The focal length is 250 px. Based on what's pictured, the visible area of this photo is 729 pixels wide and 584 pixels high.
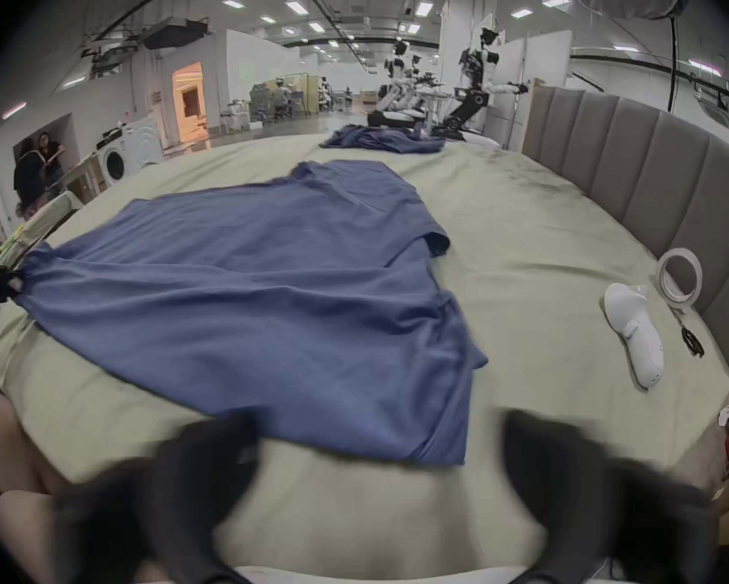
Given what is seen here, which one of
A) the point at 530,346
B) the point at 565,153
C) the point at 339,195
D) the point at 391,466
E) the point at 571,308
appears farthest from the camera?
the point at 565,153

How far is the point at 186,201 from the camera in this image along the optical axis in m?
0.383

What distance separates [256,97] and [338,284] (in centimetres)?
746.3

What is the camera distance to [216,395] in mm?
137

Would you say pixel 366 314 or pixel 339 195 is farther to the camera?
pixel 339 195

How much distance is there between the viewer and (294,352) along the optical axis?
0.521ft

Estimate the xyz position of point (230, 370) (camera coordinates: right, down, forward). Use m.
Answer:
(-0.089, 0.051, 0.148)

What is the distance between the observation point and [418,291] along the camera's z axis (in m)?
0.186

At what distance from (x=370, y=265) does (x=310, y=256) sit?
0.060 meters

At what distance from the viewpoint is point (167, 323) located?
171 mm

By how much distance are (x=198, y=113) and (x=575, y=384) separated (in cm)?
876.4

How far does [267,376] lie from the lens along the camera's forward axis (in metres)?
0.146

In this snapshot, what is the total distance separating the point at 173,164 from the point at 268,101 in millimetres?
6472

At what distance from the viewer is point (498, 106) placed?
2673 mm

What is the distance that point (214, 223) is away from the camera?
0.979 feet

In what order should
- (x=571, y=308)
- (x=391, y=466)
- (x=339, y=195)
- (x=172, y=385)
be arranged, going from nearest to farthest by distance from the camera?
(x=391, y=466) < (x=172, y=385) < (x=571, y=308) < (x=339, y=195)

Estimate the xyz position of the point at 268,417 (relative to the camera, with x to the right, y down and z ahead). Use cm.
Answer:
(-5.7, 7.3, 13.0)

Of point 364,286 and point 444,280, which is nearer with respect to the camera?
point 364,286

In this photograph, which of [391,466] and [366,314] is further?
[366,314]

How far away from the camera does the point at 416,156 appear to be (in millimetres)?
583

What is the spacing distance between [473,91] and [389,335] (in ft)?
9.077

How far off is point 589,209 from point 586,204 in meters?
0.048

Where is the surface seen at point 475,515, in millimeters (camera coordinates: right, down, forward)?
(57, 117, 89)
